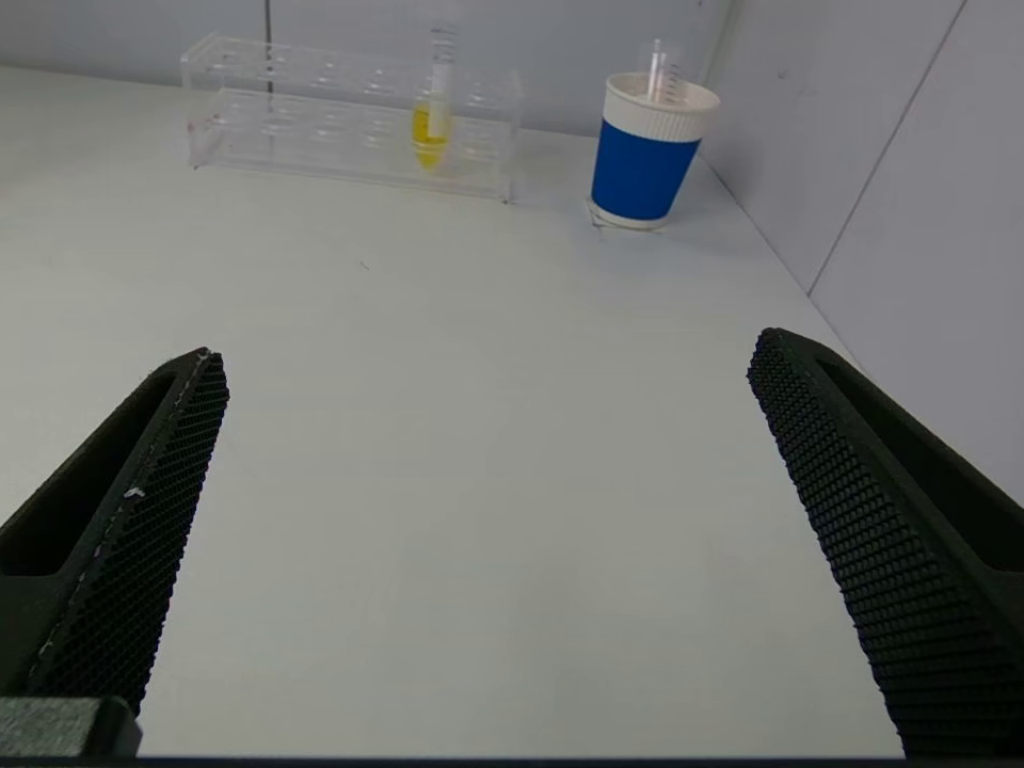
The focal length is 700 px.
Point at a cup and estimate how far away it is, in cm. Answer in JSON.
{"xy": [649, 131], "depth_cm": 45.7}
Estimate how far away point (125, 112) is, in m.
0.571
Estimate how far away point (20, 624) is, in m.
0.071
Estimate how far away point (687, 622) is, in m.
0.251
